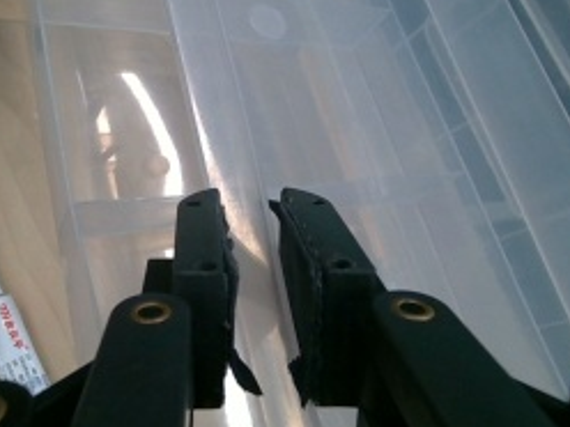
Which is the more faraway one, the surface at <476, 366> or the tube located at <3, 334>?
Answer: The tube located at <3, 334>.
Which is further into the scene, the surface at <5, 331> or the surface at <120, 423>?
Answer: The surface at <5, 331>.
What's the range from the camera to the surface at <316, 210>? In centimetres, please.
Answer: 10.2 cm.
which is deeper the surface at <31, 141> or the surface at <99, 366>
Answer: The surface at <31, 141>.
